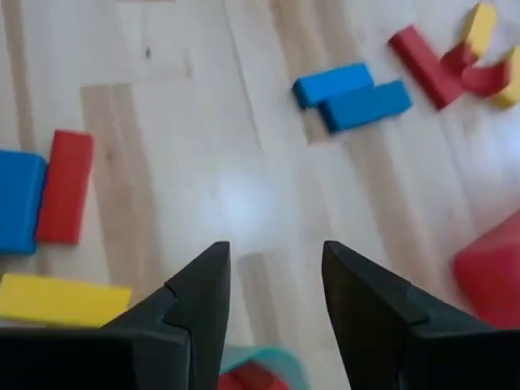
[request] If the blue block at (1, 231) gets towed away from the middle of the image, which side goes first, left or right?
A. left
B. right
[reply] A.
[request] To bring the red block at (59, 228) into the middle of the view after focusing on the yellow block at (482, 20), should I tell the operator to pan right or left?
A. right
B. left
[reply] B.
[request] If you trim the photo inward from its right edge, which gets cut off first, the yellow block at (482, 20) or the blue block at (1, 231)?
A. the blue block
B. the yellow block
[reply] B.
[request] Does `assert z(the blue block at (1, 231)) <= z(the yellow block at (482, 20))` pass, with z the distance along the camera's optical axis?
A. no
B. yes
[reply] B.
